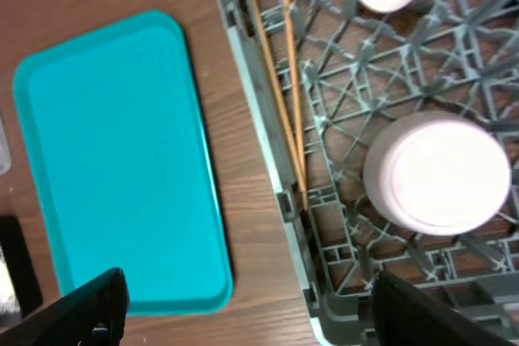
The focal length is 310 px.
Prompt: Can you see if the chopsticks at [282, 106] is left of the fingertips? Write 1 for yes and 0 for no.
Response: 0

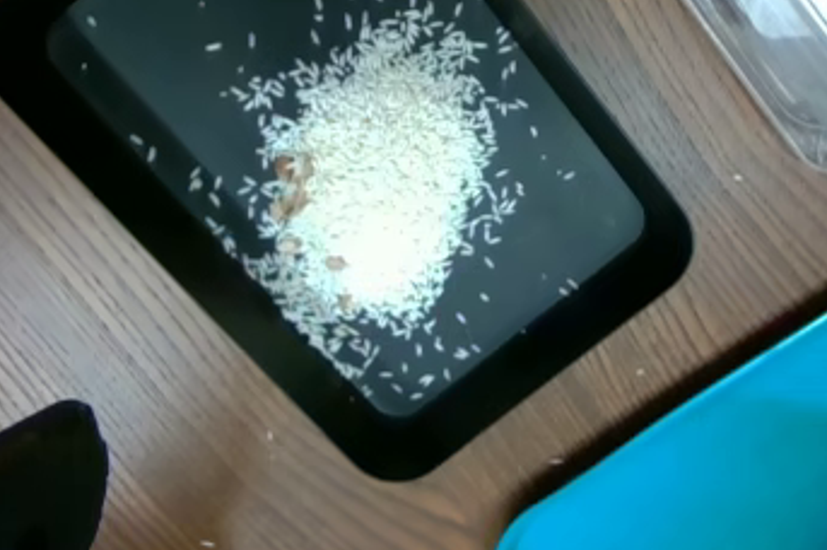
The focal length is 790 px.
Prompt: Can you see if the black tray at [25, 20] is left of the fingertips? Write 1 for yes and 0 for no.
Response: 1

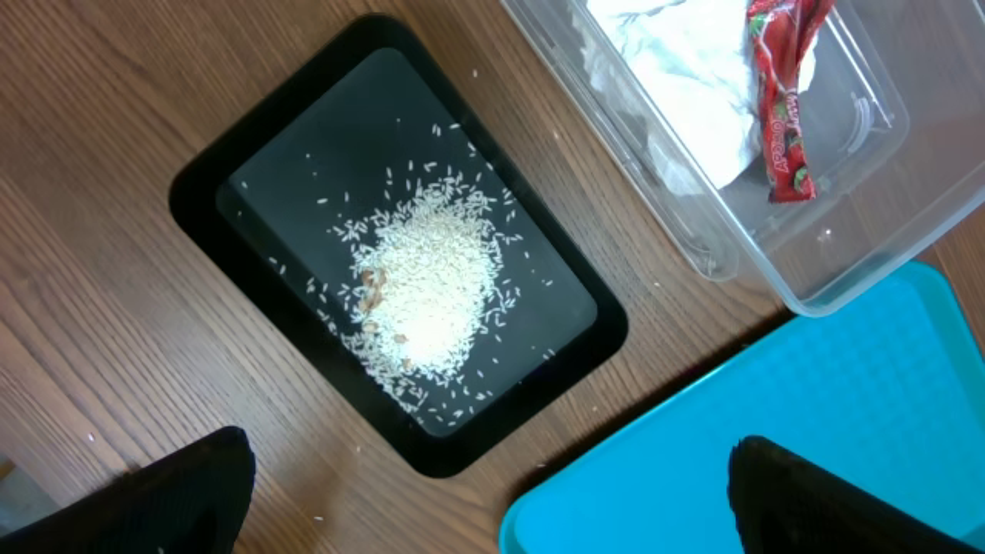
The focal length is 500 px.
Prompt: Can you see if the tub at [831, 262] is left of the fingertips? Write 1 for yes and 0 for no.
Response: 0

